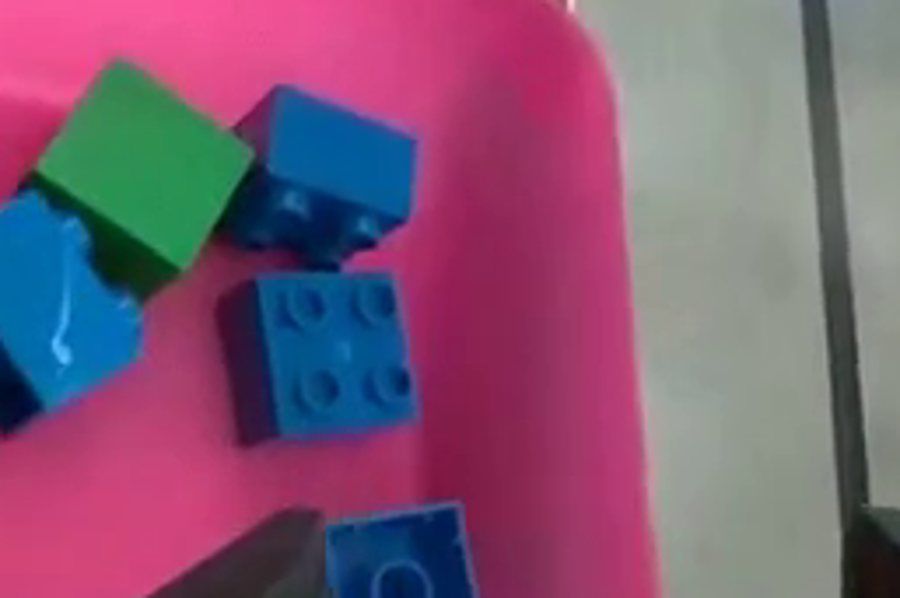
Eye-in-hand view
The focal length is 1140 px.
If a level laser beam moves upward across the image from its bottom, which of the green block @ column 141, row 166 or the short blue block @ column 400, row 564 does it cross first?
The short blue block.

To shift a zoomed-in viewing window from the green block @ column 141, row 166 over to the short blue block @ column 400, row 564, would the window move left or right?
Right.

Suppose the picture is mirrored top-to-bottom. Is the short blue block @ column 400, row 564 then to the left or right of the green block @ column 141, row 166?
Right.

